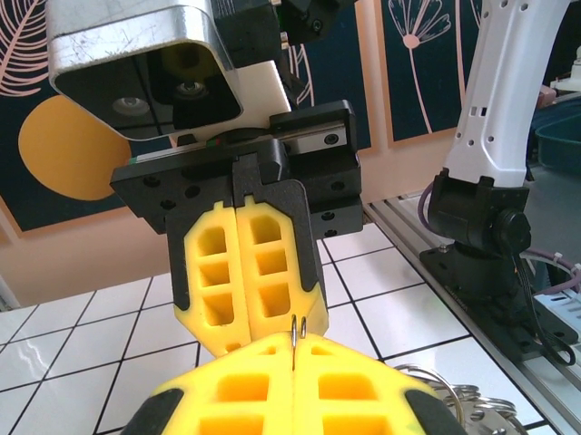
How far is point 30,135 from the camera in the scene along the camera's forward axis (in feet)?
1.923

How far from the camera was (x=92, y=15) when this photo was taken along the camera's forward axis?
8.3 centimetres

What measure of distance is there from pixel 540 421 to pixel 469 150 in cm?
23.8

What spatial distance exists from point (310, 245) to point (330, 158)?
0.052 meters

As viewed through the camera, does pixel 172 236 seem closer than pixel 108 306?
Yes

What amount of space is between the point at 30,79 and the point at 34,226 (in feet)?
0.835

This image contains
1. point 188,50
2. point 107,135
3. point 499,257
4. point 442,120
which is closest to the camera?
point 188,50

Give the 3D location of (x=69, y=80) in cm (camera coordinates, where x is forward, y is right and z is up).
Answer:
(8.5, -5.2, 3.3)

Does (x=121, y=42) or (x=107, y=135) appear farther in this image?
(x=107, y=135)

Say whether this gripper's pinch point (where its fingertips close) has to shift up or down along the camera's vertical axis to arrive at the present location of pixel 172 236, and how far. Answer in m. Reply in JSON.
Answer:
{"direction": "up", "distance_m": 0.028}

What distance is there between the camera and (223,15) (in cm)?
8.7

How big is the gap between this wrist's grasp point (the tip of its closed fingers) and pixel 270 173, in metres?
0.063

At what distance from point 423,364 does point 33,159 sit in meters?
0.664

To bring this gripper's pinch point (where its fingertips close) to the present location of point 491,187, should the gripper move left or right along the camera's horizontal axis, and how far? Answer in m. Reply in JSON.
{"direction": "right", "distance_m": 0.187}

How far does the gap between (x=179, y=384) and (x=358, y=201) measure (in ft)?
0.393

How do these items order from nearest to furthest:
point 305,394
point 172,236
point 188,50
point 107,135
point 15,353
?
point 305,394
point 188,50
point 172,236
point 15,353
point 107,135

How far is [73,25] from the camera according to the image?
0.082 m

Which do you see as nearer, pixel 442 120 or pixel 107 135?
pixel 107 135

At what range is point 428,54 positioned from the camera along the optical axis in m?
0.619

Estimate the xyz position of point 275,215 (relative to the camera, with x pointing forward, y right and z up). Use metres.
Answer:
(0.125, -0.005, 0.001)

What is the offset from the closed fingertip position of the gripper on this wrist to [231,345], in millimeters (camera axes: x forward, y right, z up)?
(21, -20, -6)

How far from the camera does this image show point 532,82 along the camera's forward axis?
310 mm

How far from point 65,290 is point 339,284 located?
0.548 m

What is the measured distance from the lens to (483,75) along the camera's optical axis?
0.328 metres

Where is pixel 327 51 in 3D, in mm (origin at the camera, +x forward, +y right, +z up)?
(596, 64, 281)

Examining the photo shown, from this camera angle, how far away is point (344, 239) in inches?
23.77

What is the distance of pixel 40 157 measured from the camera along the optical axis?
23.66 inches
